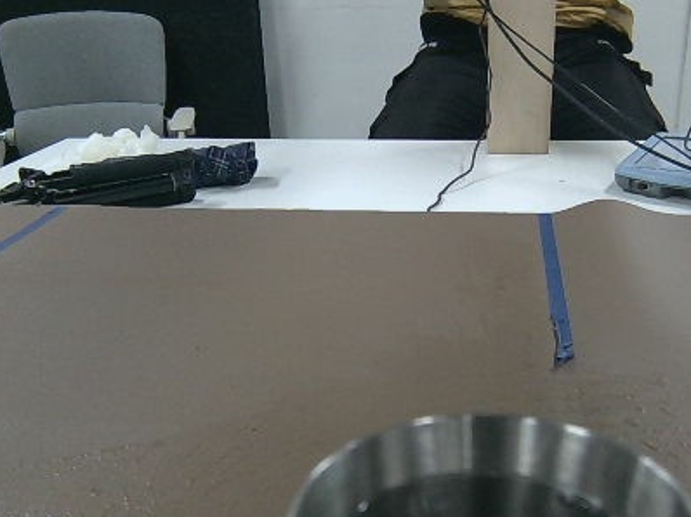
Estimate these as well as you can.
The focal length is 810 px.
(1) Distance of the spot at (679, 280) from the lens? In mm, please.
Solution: Around 498 millimetres.
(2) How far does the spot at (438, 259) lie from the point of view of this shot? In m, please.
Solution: Roughly 0.552 metres from the viewpoint.
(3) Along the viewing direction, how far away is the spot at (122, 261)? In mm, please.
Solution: 579 millimetres from the camera.
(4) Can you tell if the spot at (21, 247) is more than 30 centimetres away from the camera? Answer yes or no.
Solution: yes
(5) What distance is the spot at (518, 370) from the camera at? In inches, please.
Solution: Somewhere near 15.9 inches.
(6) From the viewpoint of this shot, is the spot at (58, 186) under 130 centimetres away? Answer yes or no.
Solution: yes
